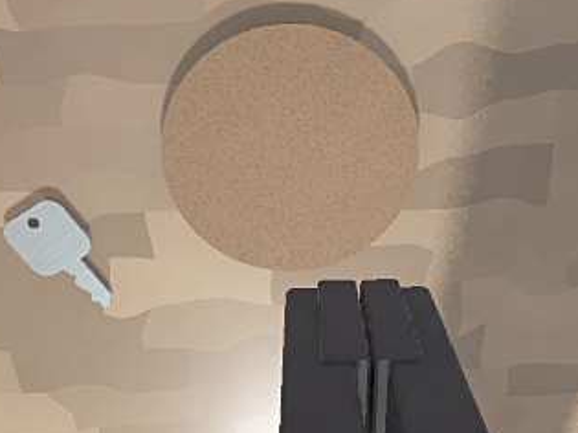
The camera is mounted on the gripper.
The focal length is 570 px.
### What's the depth to the key at (x=55, y=244)?
A. 10.4 centimeters B. 19.9 centimeters
B

### What's the depth to the spot at pixel (x=575, y=8)?
A. 6.3 centimeters B. 10.4 centimeters C. 17.3 centimeters D. 28.6 centimeters
C

### What's the depth to the spot at pixel (x=268, y=375)?
A. 22.7 centimeters B. 34.2 centimeters
A

